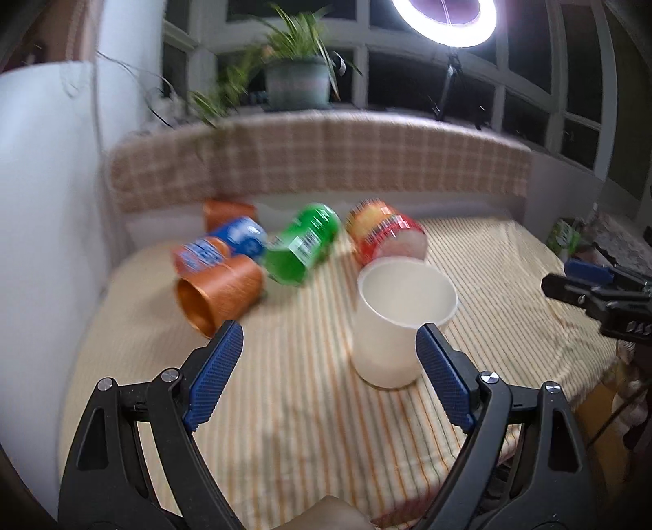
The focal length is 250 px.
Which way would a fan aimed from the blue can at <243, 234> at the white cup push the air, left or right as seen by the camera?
right

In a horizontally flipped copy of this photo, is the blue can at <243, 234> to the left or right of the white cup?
right

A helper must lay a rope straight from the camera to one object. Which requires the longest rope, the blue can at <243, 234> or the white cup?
the blue can

